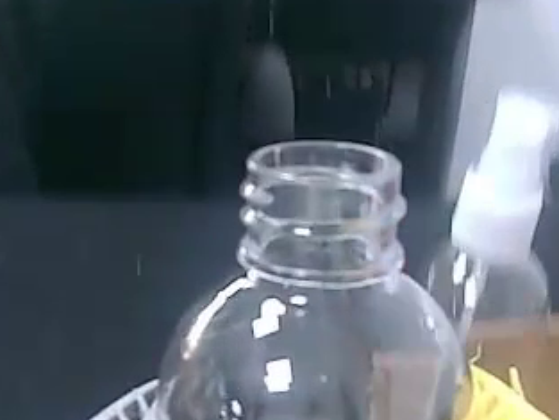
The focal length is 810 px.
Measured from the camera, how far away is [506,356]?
23.4 cm

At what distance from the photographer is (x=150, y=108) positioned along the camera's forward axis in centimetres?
69.8

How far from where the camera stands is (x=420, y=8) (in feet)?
5.677

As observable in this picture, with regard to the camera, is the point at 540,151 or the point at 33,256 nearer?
the point at 540,151

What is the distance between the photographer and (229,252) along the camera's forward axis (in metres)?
0.423

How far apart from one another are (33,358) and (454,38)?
1576mm

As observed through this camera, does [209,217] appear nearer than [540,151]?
No

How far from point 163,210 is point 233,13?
265 mm

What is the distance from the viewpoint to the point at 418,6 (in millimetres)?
1729

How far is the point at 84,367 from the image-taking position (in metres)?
0.343

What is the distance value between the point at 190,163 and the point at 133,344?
40.2 centimetres

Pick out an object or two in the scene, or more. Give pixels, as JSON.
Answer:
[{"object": "uncapped bottle", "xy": [315, 403]}]

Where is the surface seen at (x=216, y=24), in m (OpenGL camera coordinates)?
(-0.051, 0.151, -0.672)

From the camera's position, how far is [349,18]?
1.699 meters

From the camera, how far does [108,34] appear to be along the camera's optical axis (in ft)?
2.086

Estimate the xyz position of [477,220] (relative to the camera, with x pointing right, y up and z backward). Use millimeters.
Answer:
(56, -3, -228)

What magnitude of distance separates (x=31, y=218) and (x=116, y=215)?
0.046 meters
